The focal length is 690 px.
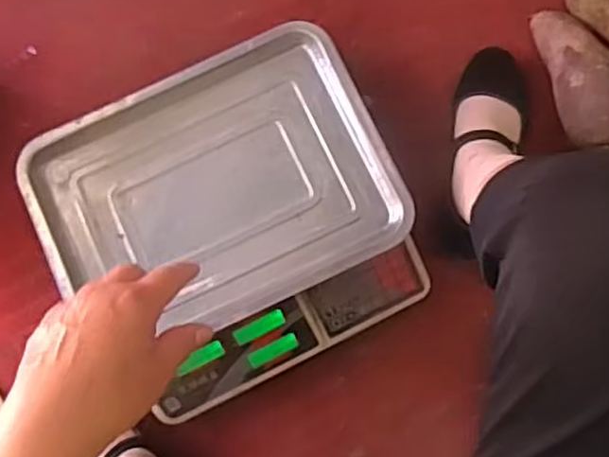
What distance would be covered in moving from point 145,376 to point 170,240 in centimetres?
35.0

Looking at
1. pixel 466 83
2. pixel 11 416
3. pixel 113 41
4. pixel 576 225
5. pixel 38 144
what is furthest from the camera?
pixel 113 41

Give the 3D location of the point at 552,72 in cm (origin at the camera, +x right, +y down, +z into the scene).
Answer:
(27.9, -17.4, 77.3)

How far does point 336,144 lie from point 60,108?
14.45 inches

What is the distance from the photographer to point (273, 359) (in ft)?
2.451

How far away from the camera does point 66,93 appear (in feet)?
2.828

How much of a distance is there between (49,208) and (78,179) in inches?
1.62

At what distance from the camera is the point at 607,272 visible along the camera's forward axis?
359 millimetres

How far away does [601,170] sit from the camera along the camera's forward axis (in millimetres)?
360

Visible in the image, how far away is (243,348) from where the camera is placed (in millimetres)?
728

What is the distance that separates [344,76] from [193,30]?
0.259 m

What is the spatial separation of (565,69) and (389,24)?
21.0cm

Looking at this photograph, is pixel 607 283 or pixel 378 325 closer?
pixel 607 283

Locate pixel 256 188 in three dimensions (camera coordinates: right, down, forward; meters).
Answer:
(-0.048, -0.040, 0.714)

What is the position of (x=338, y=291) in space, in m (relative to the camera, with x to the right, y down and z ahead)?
(0.036, 0.068, 0.731)

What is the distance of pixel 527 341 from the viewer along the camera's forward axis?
38.4 centimetres

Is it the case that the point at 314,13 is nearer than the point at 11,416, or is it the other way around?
the point at 11,416

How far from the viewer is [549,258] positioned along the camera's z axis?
0.371 metres

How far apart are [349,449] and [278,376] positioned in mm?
115

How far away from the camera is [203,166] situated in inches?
28.36

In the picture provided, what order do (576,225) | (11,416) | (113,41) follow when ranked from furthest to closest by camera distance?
(113,41), (576,225), (11,416)

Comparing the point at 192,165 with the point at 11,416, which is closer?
the point at 11,416

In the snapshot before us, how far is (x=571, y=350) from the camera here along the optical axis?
1.194ft
